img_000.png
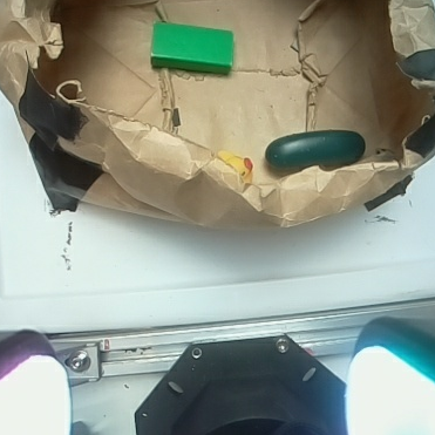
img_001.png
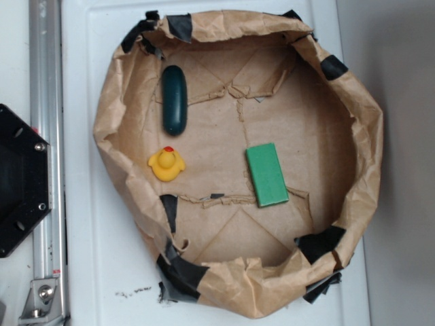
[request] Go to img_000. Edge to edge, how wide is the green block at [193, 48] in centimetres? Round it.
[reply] 4
